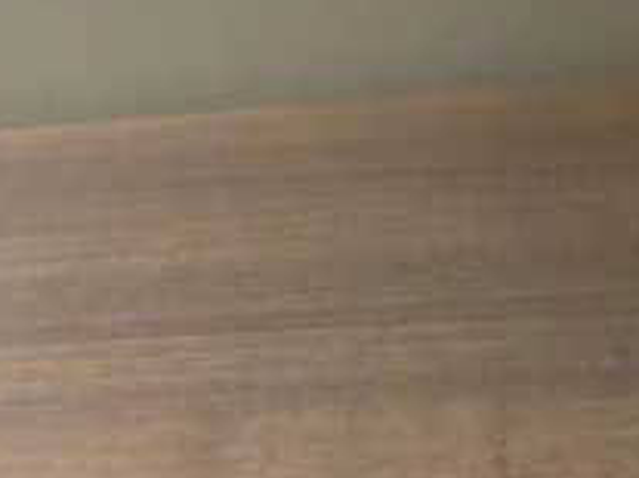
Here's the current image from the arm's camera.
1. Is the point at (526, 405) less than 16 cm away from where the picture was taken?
No.
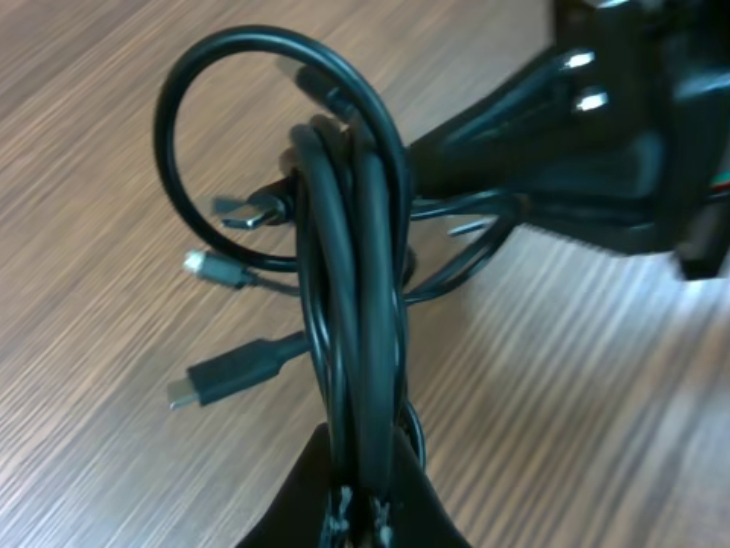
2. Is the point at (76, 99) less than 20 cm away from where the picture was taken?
No.
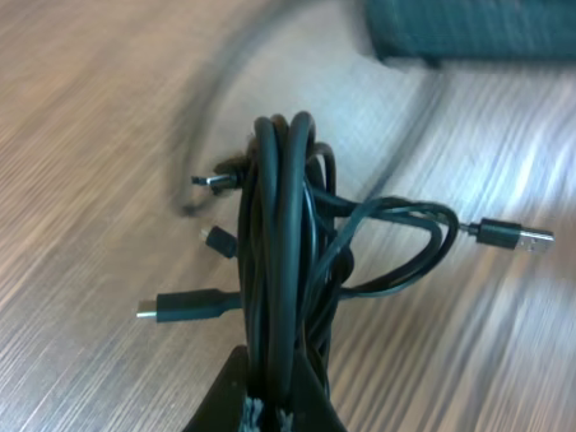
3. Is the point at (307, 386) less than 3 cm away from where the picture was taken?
No.
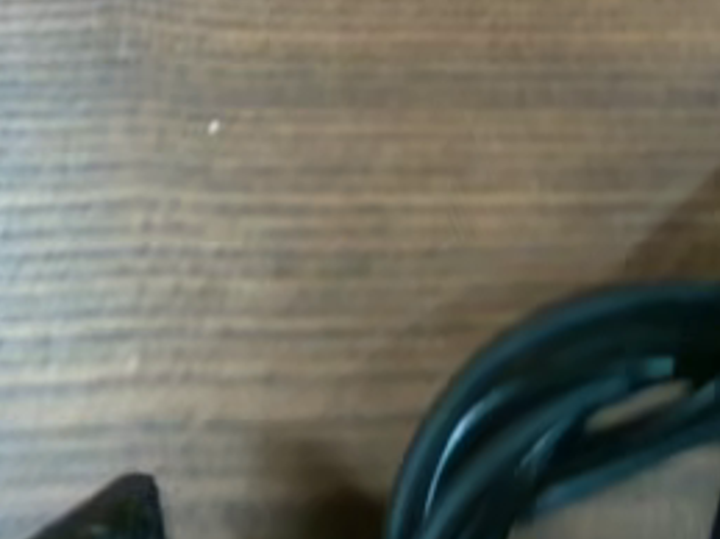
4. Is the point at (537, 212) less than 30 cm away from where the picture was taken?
Yes.
